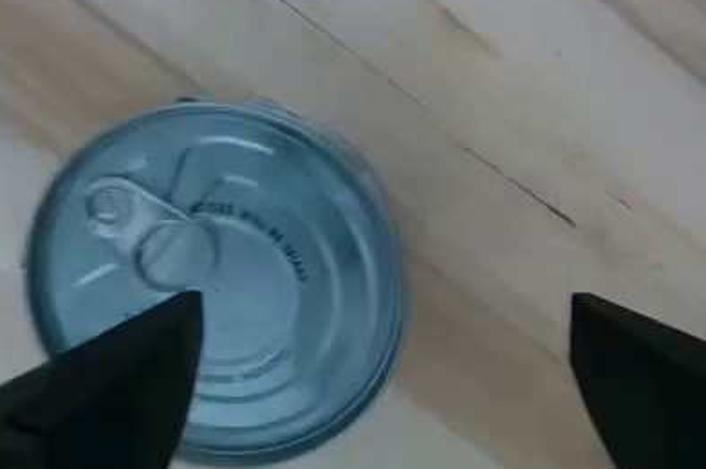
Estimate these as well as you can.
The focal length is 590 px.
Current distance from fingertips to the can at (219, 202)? roughly 4.5 cm
